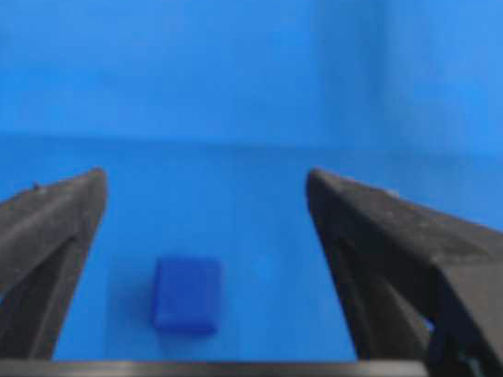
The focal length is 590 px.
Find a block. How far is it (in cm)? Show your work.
Position in the image: (186, 284)
Opposite edges: (185, 332), (189, 256)
Size in pixels = sqrt((189 - 185)**2 + (332 - 256)**2) = 76 px
Physical size ~ 3.9 cm
Distance from the camera = focal length * physical size / size in pixels = 590 * 3.9 / 76 = 30.3 cm
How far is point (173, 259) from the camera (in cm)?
31.6
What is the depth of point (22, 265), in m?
0.112
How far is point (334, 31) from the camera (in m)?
0.446
